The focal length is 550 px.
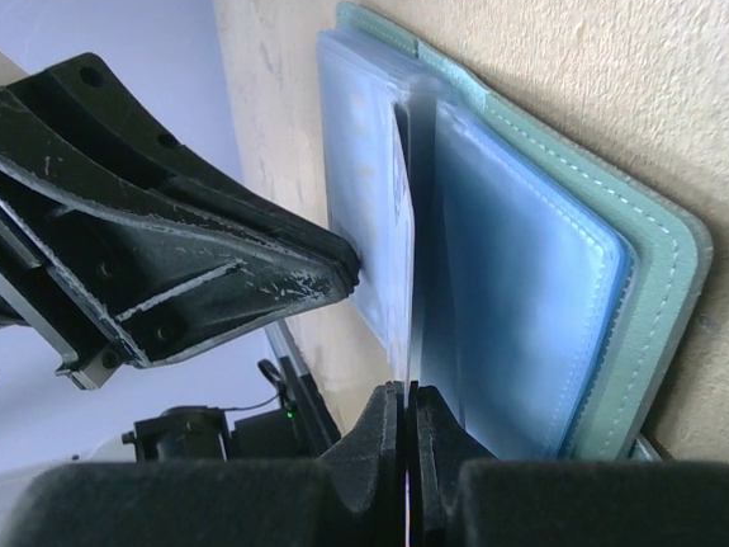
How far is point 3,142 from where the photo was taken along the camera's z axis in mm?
170

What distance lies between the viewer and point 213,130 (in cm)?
67.5

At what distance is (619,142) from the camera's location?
86mm

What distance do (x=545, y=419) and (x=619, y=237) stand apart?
45 mm

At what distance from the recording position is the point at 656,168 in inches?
3.16

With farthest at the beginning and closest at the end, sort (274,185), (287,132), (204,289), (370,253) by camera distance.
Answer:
(274,185) > (287,132) > (204,289) > (370,253)

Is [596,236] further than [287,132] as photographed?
No

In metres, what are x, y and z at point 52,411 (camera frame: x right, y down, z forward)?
(-0.404, 0.180, 0.753)

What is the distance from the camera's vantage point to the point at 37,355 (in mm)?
725

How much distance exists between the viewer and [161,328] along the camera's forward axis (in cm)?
20.7

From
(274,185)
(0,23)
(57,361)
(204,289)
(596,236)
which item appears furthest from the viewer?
(57,361)

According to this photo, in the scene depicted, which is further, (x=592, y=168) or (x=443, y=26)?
(x=443, y=26)

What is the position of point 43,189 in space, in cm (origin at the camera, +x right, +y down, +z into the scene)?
(-9.5, -2.5, 17.2)

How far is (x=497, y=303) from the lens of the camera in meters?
0.124

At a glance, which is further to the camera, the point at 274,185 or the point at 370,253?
the point at 274,185

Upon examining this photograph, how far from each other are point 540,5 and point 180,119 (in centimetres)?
62.8

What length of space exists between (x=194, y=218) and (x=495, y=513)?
0.156 meters

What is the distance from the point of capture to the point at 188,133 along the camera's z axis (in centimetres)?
66.9

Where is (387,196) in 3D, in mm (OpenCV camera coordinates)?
(7, -21, 153)

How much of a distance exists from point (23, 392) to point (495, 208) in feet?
2.579

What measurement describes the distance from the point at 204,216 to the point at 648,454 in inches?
5.62

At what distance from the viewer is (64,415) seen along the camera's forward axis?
0.760 meters

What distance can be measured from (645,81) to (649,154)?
0.035 ft
